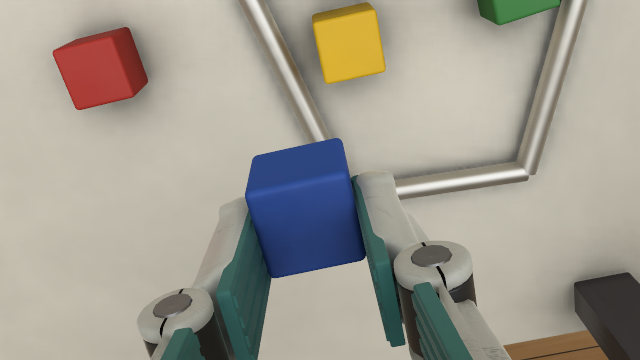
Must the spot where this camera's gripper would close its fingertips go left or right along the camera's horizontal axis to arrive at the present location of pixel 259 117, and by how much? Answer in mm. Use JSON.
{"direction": "left", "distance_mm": 31}

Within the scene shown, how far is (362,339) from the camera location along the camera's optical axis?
0.37 m

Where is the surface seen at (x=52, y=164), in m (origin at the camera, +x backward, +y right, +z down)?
(-0.318, -0.149, -0.009)

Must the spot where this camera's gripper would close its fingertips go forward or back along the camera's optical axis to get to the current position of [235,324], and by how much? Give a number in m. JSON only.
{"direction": "back", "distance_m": 0.037}

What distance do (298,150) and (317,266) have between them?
0.122ft

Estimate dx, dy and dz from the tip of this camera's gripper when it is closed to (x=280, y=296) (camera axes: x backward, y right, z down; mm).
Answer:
(-186, -22, 54)

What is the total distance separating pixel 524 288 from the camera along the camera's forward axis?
14.17 inches

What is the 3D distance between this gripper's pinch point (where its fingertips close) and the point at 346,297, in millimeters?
196

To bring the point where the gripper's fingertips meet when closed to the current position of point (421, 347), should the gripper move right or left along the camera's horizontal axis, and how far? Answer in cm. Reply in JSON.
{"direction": "right", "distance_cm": 2.4}

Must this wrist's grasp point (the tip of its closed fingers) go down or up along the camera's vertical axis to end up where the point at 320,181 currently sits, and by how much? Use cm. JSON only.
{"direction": "up", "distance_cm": 1.9}

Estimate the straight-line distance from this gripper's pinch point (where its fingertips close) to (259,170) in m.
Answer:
0.03

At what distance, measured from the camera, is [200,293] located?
13.1 cm

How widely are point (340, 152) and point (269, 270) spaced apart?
0.04m

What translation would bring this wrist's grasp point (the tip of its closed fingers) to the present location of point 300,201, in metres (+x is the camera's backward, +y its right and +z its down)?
(0.010, -0.003, -0.013)

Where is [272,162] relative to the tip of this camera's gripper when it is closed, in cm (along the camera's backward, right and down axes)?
(-0.5, -1.2, -2.4)

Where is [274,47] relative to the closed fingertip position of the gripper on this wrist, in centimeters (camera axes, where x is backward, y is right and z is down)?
(-11.2, -2.0, -8.5)

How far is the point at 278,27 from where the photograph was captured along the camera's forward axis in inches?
11.47

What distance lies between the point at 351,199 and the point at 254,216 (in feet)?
0.09

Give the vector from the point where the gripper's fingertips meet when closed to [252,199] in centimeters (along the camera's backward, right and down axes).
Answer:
(1.1, -1.7, -1.4)

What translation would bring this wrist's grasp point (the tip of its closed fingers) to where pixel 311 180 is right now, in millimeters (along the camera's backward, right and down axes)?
(12, 0, -19)
